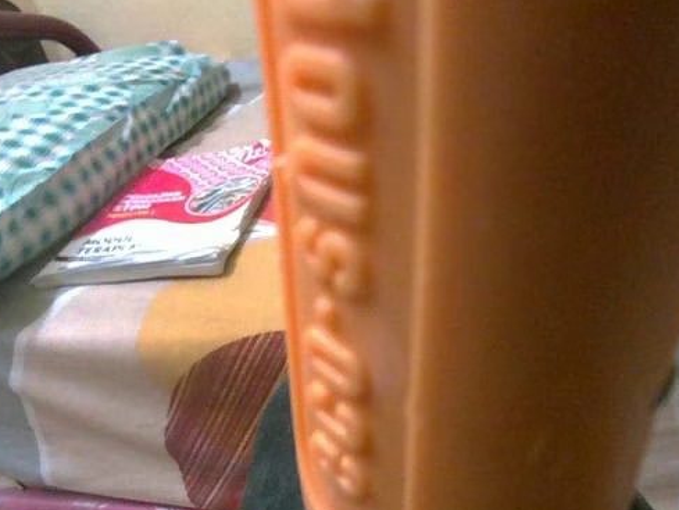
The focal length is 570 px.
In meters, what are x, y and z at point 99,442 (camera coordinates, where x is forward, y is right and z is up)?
(0.552, -0.230, -0.180)

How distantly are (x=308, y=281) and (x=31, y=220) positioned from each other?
0.573 metres

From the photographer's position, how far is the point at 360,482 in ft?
0.212

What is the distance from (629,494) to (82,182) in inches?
25.59

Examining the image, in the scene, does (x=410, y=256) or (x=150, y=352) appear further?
(x=150, y=352)

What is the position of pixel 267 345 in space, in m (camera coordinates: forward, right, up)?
(0.451, -0.057, -0.071)

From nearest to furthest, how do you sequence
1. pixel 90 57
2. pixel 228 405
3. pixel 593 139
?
1. pixel 593 139
2. pixel 228 405
3. pixel 90 57

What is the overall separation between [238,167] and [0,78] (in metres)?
0.418

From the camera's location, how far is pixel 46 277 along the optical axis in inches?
21.49

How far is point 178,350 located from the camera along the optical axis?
18.68 inches

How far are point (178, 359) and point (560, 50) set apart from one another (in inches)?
18.53

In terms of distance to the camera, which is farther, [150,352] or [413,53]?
[150,352]

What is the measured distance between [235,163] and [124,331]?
0.280m

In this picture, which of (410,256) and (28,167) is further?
(28,167)

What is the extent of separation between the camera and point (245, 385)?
0.466 metres

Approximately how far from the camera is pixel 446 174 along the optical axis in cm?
4.6

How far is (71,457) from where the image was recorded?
57.8 centimetres

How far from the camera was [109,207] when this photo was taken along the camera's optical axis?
657 millimetres

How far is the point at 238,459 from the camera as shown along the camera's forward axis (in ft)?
1.660

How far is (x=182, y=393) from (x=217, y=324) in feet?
0.233

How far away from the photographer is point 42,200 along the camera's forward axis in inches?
22.40

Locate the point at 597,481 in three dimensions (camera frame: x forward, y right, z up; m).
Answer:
(0.059, 0.028, -0.024)

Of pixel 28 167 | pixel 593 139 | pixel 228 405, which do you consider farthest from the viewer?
pixel 28 167
